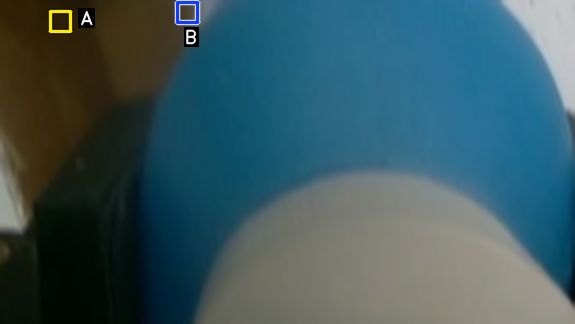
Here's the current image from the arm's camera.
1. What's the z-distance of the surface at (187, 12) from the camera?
39.4cm
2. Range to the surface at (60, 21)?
33.7cm
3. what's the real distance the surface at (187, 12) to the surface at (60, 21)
8.7cm
